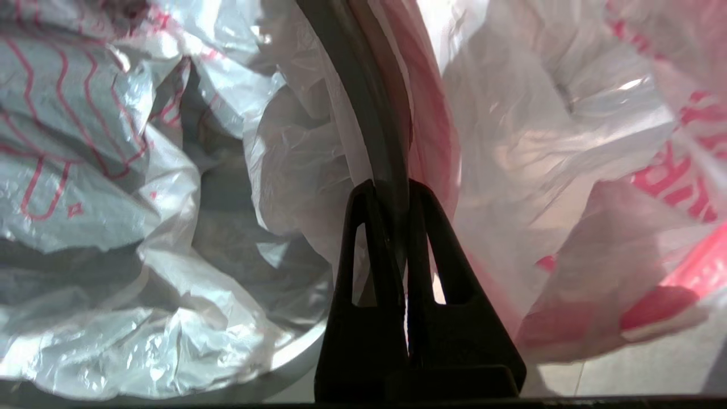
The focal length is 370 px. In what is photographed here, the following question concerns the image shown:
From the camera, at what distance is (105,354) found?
178 millimetres

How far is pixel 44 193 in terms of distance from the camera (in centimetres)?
18.2

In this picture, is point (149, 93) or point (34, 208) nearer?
point (34, 208)

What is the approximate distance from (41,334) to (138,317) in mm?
40

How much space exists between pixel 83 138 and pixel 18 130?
26 mm

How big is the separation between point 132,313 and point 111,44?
15.2cm

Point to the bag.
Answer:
[114,171]

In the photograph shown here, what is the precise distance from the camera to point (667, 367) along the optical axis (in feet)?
1.680

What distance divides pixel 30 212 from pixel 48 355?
0.228ft

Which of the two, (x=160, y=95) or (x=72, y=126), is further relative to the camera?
(x=160, y=95)

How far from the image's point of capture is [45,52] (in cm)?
18.7

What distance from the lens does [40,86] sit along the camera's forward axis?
0.615ft

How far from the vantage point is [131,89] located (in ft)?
0.697

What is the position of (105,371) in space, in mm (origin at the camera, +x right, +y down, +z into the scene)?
(-126, 81, 177)

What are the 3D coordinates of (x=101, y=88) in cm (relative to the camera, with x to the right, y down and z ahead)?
(-14.7, -6.5, 20.4)

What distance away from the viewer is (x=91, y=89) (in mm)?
201

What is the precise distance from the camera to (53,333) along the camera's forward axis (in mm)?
173
